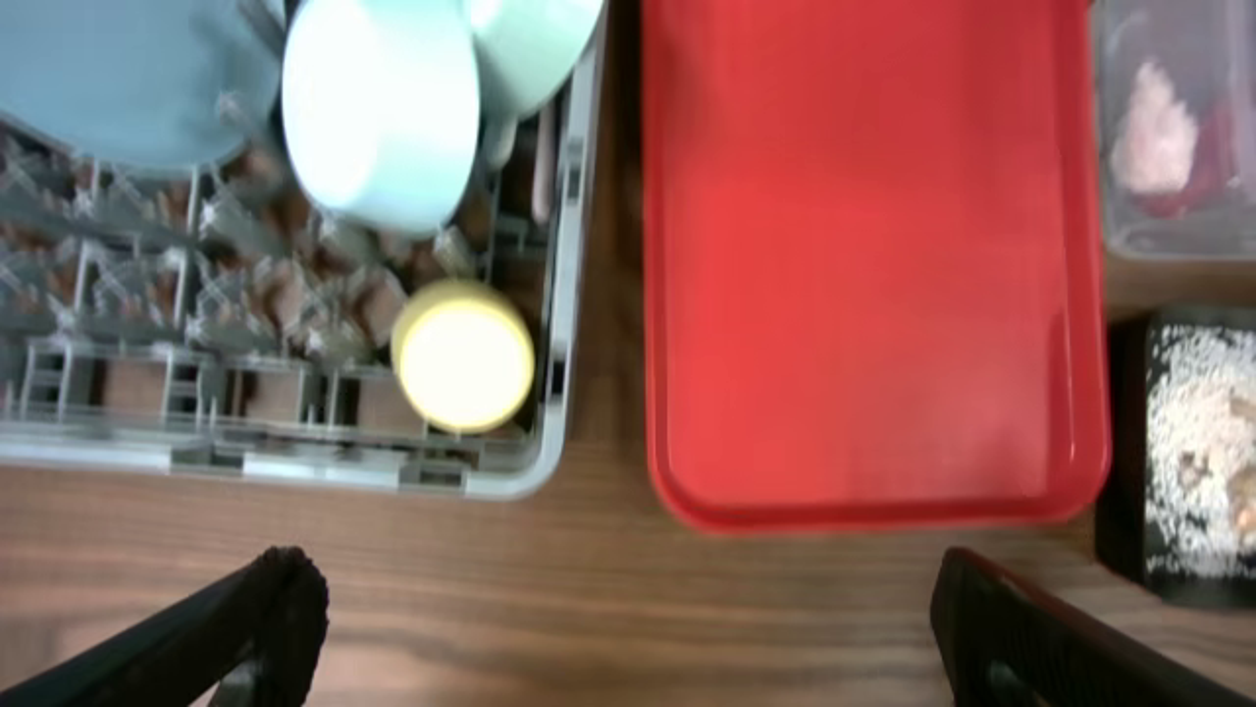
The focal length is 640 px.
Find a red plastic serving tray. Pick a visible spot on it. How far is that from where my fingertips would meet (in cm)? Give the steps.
Where the fingertips would meet: at (622, 580), depth ~ 9.5 cm
Red plastic serving tray: at (878, 385), depth ~ 40.1 cm
Forward = object depth - fingertip depth = 40.1 - 9.5 = 30.6 cm
Right of the fingertips ~ 15.8 cm
Down from the fingertips ~ -1.4 cm
Straight-line distance = sqrt(forward**2 + right**2 + down**2) = sqrt(30.6**2 + 15.8**2 + (-1.4)**2) = 34.5 cm
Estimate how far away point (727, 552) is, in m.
0.388
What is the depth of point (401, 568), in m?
0.368
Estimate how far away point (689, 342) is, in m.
0.391
